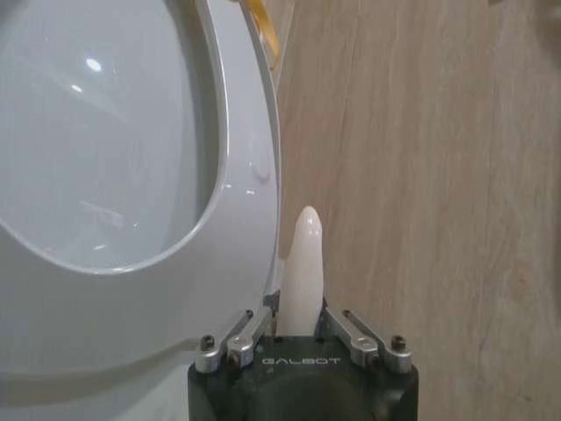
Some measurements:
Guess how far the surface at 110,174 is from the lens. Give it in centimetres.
Approximately 27.6cm
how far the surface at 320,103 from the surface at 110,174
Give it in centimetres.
Approximately 56.5cm
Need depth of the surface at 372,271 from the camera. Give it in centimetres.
Approximately 52.8cm
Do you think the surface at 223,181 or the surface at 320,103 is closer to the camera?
The surface at 223,181
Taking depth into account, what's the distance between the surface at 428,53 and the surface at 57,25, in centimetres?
Approximately 60.6cm
